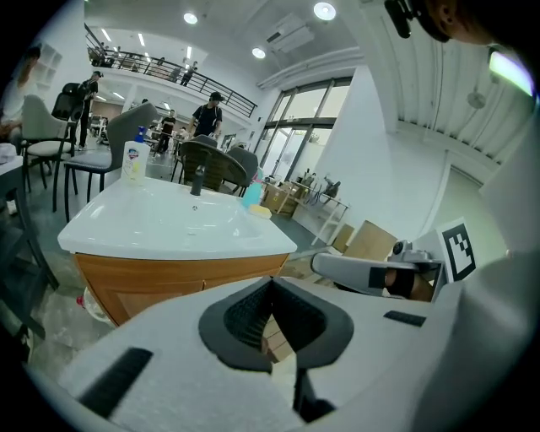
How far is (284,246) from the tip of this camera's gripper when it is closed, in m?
0.31

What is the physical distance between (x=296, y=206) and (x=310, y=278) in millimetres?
1760

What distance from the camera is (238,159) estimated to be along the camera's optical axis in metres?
1.33

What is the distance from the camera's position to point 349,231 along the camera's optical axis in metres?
2.07

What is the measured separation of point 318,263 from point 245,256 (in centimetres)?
23.0

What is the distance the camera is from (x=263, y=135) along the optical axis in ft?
16.11

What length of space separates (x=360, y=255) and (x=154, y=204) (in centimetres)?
257.1

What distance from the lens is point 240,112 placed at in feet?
15.74

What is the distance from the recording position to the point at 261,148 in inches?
190.99

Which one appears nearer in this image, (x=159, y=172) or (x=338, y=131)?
(x=159, y=172)

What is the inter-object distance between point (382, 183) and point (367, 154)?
0.63 metres

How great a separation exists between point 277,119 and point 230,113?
2.14 metres

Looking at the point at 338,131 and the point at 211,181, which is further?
the point at 338,131

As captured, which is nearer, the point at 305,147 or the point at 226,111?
the point at 305,147

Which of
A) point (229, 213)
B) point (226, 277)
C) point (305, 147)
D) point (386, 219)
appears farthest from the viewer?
point (305, 147)

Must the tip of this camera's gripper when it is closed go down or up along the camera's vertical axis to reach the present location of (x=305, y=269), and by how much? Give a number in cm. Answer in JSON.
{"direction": "down", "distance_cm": 57.6}

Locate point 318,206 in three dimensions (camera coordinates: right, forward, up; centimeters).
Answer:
(92.1, 234.3, 15.6)

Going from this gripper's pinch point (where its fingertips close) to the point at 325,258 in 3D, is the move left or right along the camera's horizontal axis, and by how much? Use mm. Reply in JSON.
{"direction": "right", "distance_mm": 48}

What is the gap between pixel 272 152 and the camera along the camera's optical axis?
14.543 ft

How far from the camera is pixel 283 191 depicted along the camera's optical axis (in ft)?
8.13

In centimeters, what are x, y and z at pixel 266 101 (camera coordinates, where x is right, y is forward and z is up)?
(-18.3, 470.4, 515.5)

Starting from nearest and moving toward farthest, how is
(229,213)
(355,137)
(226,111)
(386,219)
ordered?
(229,213) < (386,219) < (355,137) < (226,111)

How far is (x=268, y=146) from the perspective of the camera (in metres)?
4.51

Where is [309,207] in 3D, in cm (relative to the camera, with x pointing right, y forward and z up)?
(78.1, 248.9, 14.7)

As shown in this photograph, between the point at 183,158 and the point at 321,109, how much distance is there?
4185 millimetres

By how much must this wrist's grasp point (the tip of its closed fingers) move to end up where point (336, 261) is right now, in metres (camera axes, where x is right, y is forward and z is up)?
(0.056, 0.002, 0.007)

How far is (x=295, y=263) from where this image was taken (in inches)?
54.80
